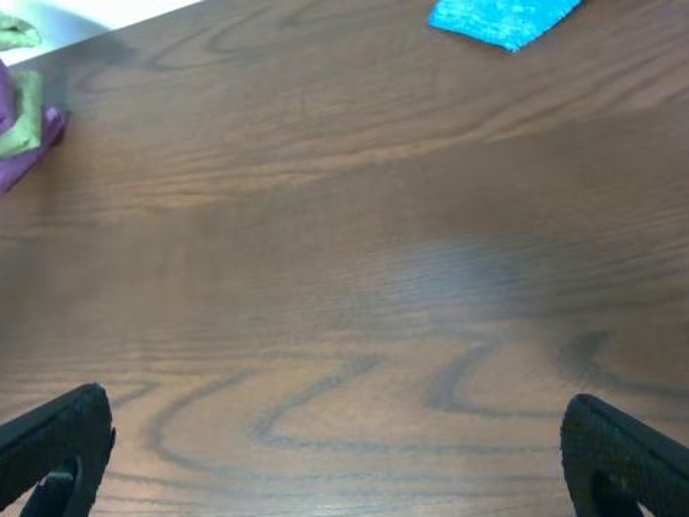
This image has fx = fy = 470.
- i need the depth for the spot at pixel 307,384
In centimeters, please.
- 36 cm
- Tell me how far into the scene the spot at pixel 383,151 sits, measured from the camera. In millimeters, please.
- 436 mm
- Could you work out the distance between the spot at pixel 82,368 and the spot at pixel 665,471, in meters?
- 0.46 m
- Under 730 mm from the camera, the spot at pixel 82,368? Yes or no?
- yes
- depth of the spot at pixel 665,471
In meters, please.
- 0.07 m
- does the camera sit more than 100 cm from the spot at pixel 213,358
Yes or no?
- no
